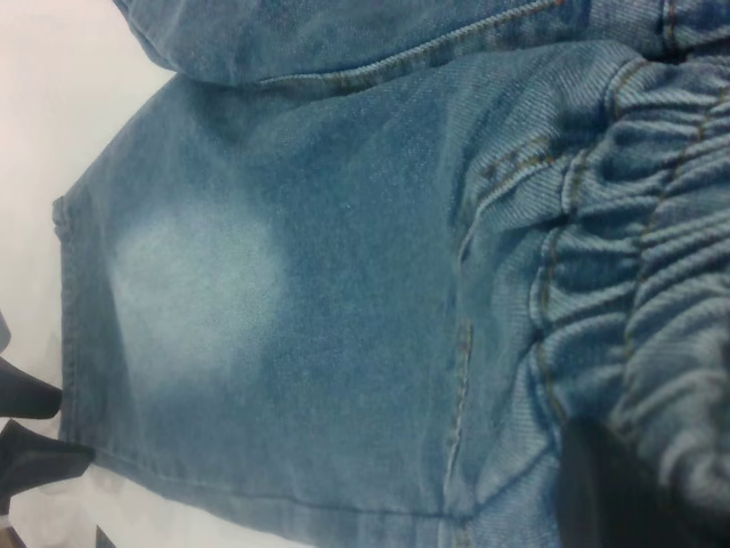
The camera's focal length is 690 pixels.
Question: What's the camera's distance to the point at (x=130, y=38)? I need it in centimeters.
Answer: 44 cm

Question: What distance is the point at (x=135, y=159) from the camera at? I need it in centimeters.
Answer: 42 cm

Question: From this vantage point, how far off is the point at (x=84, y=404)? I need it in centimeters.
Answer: 48 cm

